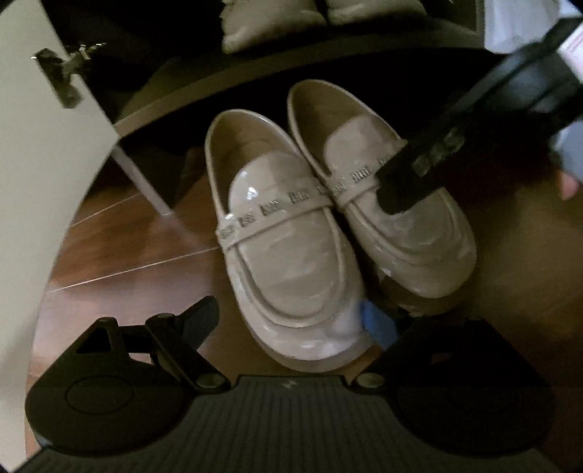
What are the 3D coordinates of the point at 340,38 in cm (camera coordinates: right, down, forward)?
(4.0, -17.9, 19.0)

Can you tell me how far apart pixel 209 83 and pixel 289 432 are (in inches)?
10.23

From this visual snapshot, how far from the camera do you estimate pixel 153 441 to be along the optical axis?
3.8cm

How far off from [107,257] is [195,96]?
257 mm

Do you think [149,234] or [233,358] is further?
[149,234]

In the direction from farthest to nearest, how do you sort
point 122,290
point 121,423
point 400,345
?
point 122,290, point 400,345, point 121,423

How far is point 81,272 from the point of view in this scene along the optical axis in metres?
0.32

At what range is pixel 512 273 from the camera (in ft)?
0.60

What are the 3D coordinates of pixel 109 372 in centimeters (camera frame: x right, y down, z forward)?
(-5.1, 3.6, 5.5)

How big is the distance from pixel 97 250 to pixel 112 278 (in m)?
0.08

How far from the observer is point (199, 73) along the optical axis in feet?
0.73

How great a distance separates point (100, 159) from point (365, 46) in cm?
25.9

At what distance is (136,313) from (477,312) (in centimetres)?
33.0

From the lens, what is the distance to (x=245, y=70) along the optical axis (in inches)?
8.18

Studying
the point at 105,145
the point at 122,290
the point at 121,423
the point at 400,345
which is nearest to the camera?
the point at 121,423

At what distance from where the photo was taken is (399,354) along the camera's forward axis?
0.239 feet

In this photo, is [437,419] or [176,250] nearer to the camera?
[437,419]

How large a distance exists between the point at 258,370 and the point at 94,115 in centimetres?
26.6

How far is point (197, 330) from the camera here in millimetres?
111

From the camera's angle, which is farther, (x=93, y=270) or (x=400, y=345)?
(x=93, y=270)

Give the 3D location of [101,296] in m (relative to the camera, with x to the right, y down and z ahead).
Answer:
(-0.253, 0.073, 0.283)

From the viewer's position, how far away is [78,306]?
11.20 inches

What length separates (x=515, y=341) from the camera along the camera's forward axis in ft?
0.50
